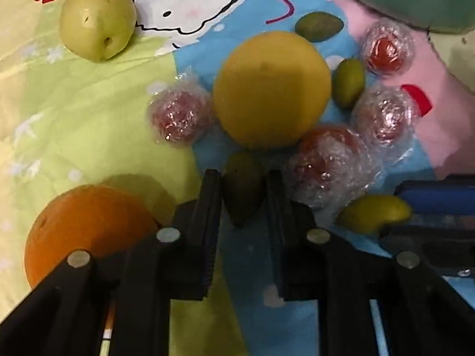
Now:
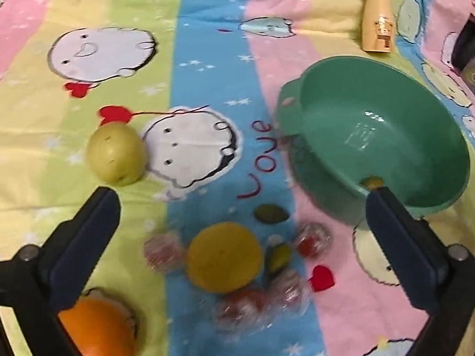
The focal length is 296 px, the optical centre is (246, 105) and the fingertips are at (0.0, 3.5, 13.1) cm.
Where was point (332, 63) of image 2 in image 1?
out of view
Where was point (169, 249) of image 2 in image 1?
[187, 98]
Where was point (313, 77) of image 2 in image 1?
out of view
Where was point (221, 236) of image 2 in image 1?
[257, 48]
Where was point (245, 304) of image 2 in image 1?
[330, 145]
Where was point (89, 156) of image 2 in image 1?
[63, 34]
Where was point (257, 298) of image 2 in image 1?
[344, 134]
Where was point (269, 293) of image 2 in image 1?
[356, 125]
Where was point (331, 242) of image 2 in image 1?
[410, 44]
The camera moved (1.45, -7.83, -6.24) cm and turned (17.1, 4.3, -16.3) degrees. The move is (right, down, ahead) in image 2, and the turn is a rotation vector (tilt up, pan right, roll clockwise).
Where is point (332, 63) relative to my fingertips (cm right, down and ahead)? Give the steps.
Same point in image 1: out of view, so can't triangulate
Estimated depth ~ 32.2 cm
Right of the camera ~ 9.7 cm
Down from the camera ~ -4.8 cm
From the fingertips = (right, down, depth) - fingertips = (9.7, -4.8, 32.2) - (0.0, 3.5, 13.1) = (9.7, -8.3, 19.1) cm
Between the fingers? no
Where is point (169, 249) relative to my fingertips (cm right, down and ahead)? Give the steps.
Same point in image 1: (187, 98)
Lens distortion: too large to triangulate
Estimated depth ~ 19.3 cm
Right of the camera ~ -5.6 cm
Down from the camera ~ 10.6 cm
From the fingertips = (right, down, depth) - fingertips = (-5.6, 10.6, 19.3) - (0.0, 3.5, 13.1) = (-5.6, 7.1, 6.2) cm
Between the fingers? no
